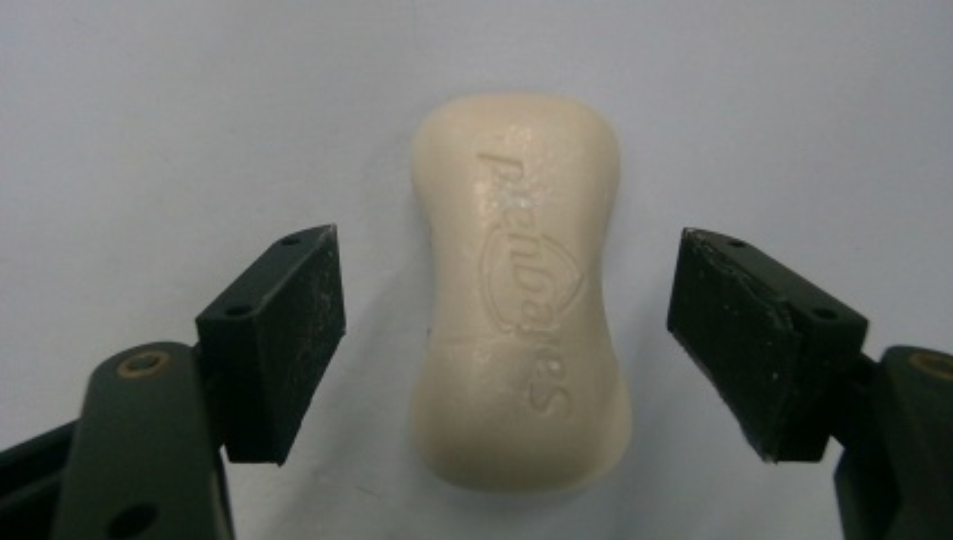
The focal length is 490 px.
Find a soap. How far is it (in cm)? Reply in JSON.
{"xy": [520, 410], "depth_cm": 10.2}
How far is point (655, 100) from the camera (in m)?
0.14
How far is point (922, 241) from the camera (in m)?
0.14
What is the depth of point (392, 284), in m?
0.14
